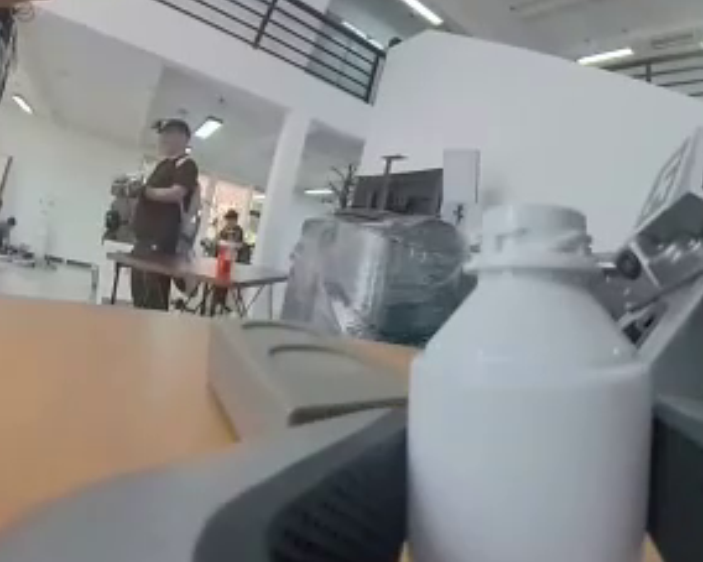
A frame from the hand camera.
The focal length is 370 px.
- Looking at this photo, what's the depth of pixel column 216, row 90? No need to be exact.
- 465 cm
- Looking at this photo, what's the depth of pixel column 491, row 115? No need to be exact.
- 329 cm
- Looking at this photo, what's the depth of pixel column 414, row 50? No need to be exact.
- 453 cm
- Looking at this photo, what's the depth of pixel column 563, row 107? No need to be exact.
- 260 cm
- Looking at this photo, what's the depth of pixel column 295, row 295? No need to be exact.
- 180 cm
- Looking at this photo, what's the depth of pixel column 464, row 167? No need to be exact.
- 290 cm
